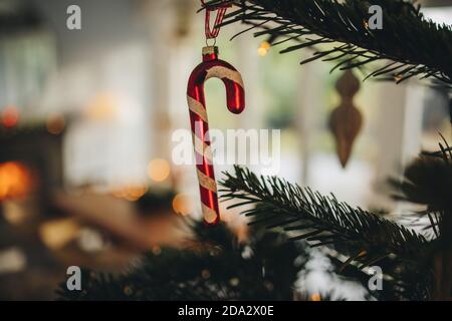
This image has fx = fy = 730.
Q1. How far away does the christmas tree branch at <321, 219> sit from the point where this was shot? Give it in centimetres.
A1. 55.4 centimetres

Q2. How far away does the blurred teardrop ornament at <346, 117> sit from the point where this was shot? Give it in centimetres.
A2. 71.1 centimetres

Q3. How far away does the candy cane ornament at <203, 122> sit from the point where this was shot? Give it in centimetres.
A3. 55.9 centimetres

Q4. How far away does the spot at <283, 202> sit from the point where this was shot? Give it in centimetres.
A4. 55.7 centimetres

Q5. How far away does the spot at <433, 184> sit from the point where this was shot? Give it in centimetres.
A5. 58.1 centimetres

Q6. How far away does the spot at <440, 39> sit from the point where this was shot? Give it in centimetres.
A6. 49.7 centimetres

